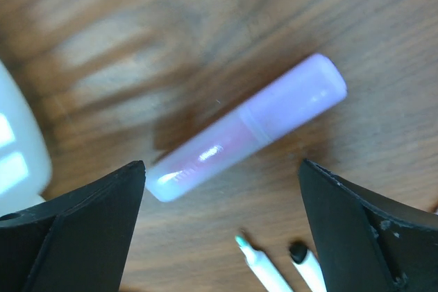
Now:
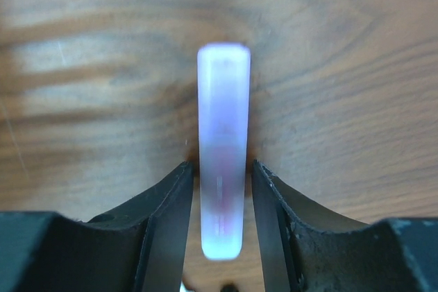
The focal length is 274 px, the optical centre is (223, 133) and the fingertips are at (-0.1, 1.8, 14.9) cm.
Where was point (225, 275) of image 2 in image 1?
[291, 232]
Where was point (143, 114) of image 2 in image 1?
[172, 83]
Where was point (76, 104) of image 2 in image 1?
[113, 87]
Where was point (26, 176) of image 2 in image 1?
[92, 160]
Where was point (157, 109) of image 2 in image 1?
[182, 74]
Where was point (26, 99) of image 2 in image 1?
[74, 92]
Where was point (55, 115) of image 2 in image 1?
[100, 101]
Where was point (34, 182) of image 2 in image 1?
[98, 165]
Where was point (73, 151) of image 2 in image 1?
[121, 131]
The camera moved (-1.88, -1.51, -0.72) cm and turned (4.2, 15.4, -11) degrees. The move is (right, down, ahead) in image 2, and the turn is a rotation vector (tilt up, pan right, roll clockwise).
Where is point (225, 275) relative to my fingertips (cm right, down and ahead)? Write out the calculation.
In image 1: (291, 232)
Lens distortion: small
Without the rotation = (291, 232) rotated by (-4.2, -15.4, 11) degrees = (195, 257)
Parallax in x = 195 − 225 = -30 px
Pixels from centre = 195 − 223 = -28 px
Depth = (focal length × move right − pixels from centre × move ahead) / parallax = (274 × (-1.88) − (-28) × (-0.72)) / (-30) = (-515.12 − 20.16) / (-30) = -535.28 / (-30) = 17.8 cm
Right of the camera = (x − centre x) × depth / focal length = (225 − 223) × 17.8 / 274 = 0.1 cm
Down from the camera = (y − centre y) × depth / focal length = (275 − 133) × 17.8 / 274 = 9.2 cm
From the fingertips = (right, down, depth) − fingertips = (0.1, 9.2, 17.8) − (-0.1, 1.8, 14.9) = (0.2, 7.4, 2.9) cm
Is that point where the fingertips would close? no
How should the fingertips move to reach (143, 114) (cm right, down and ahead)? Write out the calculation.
In image 1: (172, 83)
Lens distortion: small
Without the rotation = (172, 83) rotated by (-4.2, -15.4, 11) degrees = (101, 83)
Parallax in x = 101 − 143 = -42 px
Pixels from centre = 101 − 223 = -122 px
Depth = (focal length × move right − pixels from centre × move ahead) / parallax = (274 × (-1.88) − (-122) × (-0.72)) / (-42) = (-515.12 − 87.84) / (-42) = -602.96 / (-42) = 14.4 cm
Right of the camera = (x − centre x) × depth / focal length = (143 − 223) × 14.4 / 274 = -4.2 cm
Down from the camera = (y − centre y) × depth / focal length = (114 − 133) × 14.4 / 274 = -1.0 cm
From the fingertips = (right, down, depth) − fingertips = (-4.2, -1.0, 14.4) − (-0.1, 1.8, 14.9) = (-4.1, -2.8, -0.5) cm
Is that point where the fingertips would close? no
